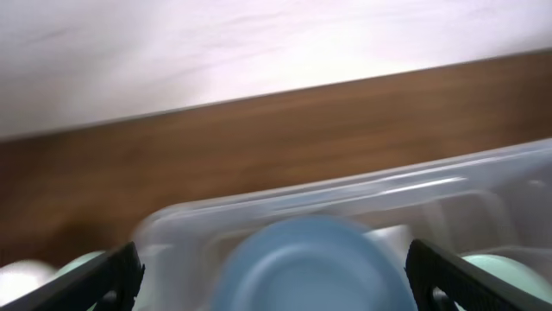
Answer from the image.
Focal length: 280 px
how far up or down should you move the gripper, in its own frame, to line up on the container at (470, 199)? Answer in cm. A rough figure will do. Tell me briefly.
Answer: You'd move 13 cm down.
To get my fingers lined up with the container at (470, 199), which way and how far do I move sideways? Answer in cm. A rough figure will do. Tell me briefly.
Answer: Should be 24 cm to the right.
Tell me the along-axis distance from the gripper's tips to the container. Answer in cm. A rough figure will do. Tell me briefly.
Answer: Around 21 cm forward.
